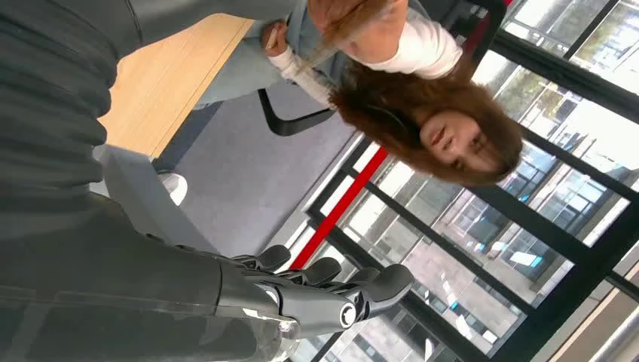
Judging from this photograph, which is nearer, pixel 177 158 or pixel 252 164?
pixel 177 158

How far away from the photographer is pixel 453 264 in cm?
246.0

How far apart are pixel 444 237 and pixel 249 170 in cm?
157.9

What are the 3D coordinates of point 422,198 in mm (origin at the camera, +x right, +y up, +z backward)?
(844, -110, -2654)

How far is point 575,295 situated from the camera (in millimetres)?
2159

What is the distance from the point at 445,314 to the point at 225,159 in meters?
1.938

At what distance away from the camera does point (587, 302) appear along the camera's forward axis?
2140mm

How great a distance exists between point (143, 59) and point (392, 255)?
7.966 ft

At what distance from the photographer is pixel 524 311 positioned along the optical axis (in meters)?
2.240

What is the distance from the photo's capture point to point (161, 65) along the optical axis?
0.502 metres

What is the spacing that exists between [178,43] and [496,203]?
2.520 meters

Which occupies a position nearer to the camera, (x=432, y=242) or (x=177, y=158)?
(x=177, y=158)

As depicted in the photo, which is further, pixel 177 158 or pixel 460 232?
pixel 460 232

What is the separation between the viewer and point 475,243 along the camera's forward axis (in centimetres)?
244.3

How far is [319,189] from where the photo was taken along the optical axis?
11.288 ft

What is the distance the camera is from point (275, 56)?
87.8 cm

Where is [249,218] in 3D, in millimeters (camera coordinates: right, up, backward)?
(-588, -281, -2763)

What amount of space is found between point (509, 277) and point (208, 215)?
2.192 meters

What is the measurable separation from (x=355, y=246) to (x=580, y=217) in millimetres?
1644

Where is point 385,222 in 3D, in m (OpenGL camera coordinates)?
(0.552, -0.313, -2.704)

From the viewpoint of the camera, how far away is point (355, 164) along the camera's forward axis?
3530 mm
